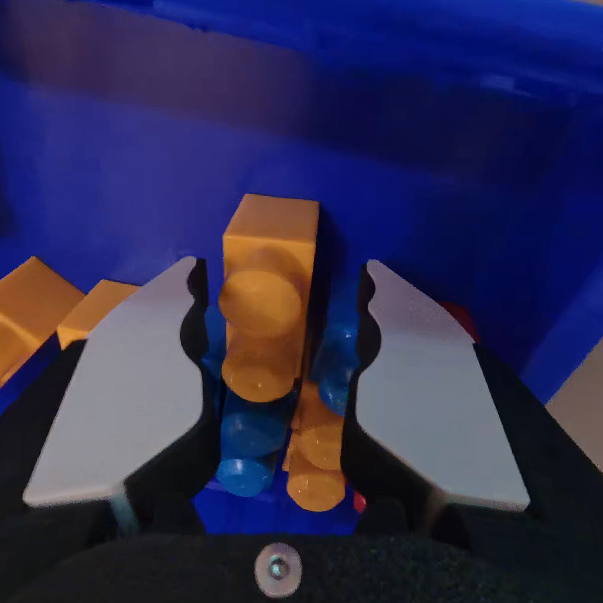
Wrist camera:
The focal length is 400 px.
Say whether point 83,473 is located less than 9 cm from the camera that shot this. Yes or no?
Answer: Yes.
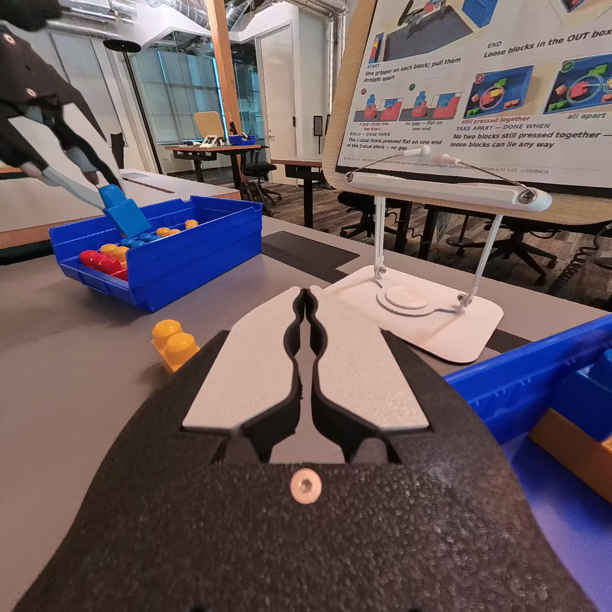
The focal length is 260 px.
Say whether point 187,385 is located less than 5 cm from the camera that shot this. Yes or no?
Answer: No.
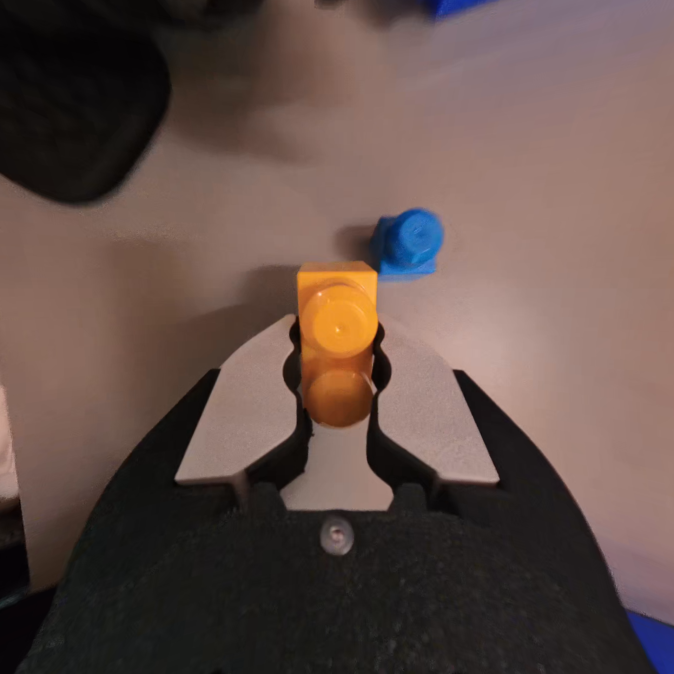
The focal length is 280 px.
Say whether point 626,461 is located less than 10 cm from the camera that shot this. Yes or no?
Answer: No.
